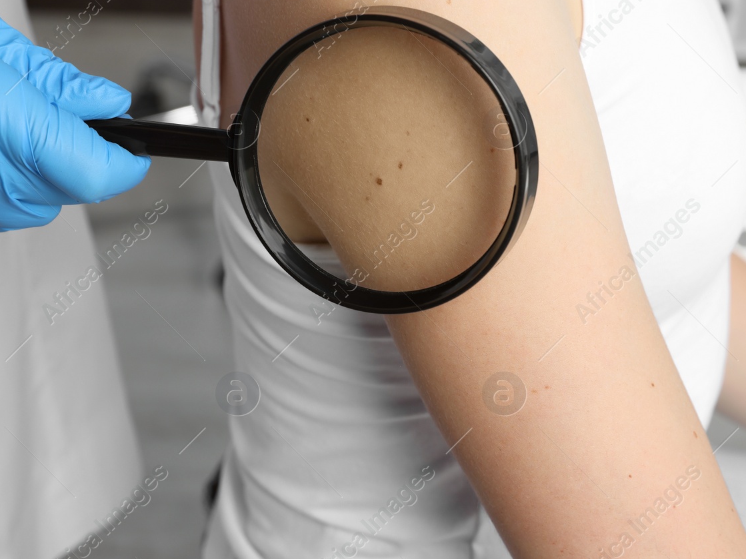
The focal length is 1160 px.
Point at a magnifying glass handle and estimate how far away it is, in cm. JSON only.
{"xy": [165, 139], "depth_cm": 37.6}
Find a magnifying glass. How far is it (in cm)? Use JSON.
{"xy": [375, 157], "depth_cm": 34.3}
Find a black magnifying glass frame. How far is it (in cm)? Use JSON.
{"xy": [250, 176], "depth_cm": 36.0}
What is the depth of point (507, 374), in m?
0.35
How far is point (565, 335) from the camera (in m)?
0.35
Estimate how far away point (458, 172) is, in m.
0.34
